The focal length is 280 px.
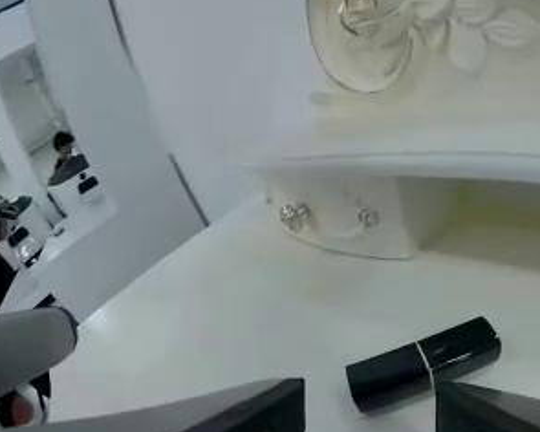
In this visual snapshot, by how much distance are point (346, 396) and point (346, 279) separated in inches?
3.62

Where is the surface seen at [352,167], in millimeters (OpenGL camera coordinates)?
(45, 28, -152)

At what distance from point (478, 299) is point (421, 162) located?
0.09 m

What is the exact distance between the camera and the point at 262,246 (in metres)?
0.30

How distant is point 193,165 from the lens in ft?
2.95

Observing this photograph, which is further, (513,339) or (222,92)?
(222,92)

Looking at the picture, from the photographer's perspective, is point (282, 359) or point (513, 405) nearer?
point (513, 405)

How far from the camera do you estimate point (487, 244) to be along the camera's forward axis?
15.8 centimetres

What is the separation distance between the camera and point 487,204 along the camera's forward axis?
0.19 meters

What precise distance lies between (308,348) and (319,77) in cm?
27.4

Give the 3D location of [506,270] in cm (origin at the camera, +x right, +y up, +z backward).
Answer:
(14.9, -3.3, -13.1)

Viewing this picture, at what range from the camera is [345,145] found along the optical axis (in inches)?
6.65

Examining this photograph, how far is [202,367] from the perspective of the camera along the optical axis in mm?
183

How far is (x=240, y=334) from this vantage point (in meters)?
0.20

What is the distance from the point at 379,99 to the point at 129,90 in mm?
961

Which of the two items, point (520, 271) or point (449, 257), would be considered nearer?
point (520, 271)

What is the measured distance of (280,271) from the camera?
0.24m

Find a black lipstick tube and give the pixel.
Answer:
(423, 363)
